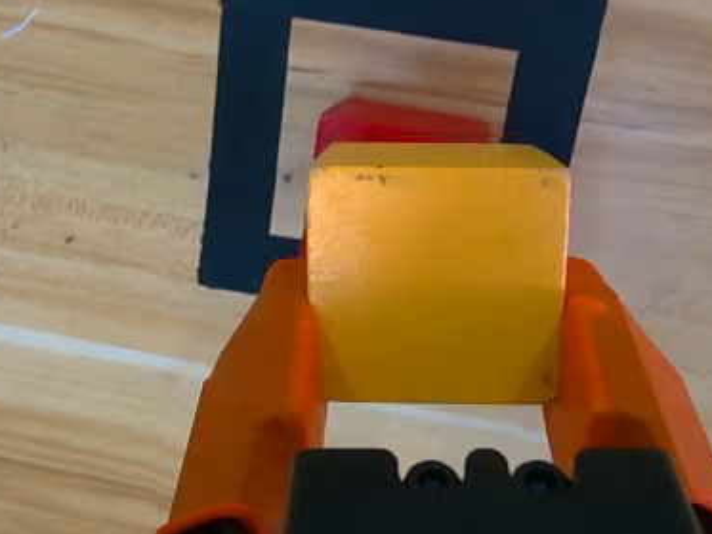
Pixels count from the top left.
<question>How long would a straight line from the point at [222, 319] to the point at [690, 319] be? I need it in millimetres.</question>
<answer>140 millimetres</answer>
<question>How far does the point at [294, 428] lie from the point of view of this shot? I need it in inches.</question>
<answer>4.0 inches</answer>
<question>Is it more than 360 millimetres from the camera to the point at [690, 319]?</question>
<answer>nope</answer>
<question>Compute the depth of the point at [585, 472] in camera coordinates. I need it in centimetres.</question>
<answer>7.6 centimetres</answer>
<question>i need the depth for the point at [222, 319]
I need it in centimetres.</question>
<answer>23.6 centimetres</answer>
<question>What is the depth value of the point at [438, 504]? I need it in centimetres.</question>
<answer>7.1 centimetres</answer>
